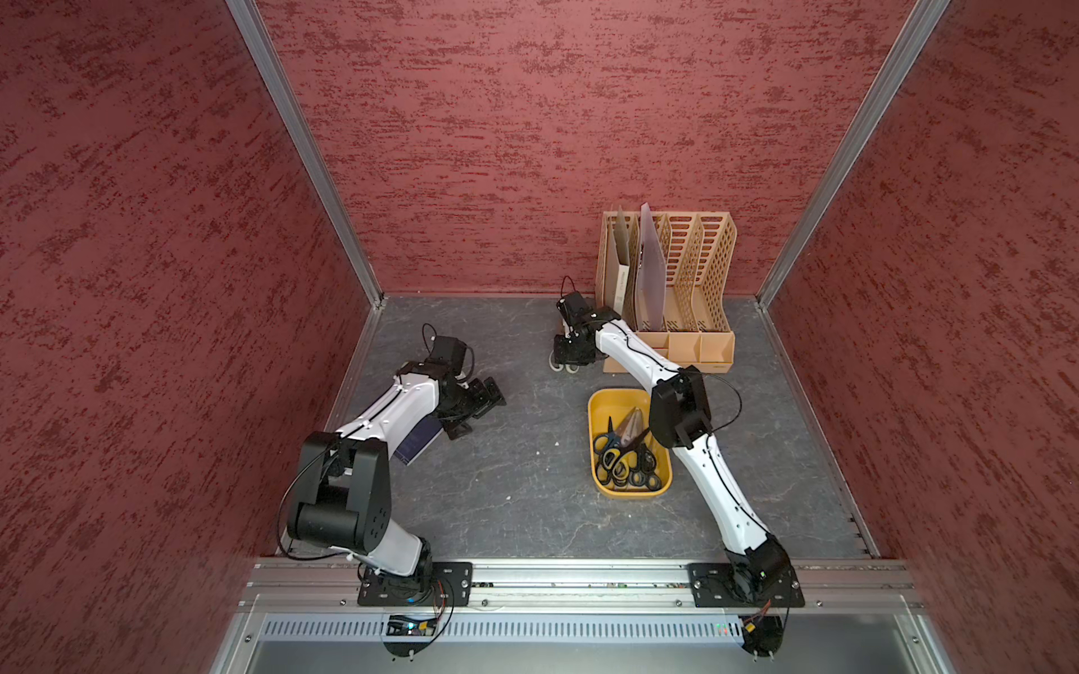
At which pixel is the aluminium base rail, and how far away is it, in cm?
(518, 583), 77.2 cm
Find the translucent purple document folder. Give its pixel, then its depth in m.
(651, 309), 1.190 m
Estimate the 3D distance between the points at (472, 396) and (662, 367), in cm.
37.0
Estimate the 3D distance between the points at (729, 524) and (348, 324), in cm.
102.3
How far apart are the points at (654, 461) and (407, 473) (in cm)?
54.1
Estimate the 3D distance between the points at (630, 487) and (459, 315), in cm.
66.1
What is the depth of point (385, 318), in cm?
119.5
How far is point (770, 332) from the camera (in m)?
1.220
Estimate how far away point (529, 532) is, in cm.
81.9
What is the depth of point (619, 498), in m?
0.855
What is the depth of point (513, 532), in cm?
81.5
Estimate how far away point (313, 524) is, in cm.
45.0
